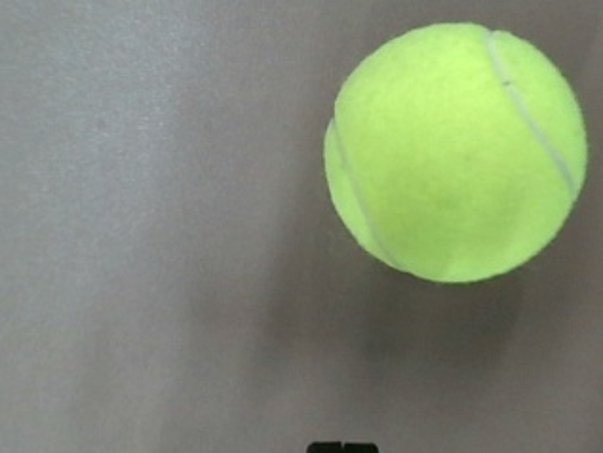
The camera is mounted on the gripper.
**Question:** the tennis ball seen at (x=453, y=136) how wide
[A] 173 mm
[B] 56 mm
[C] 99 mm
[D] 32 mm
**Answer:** B

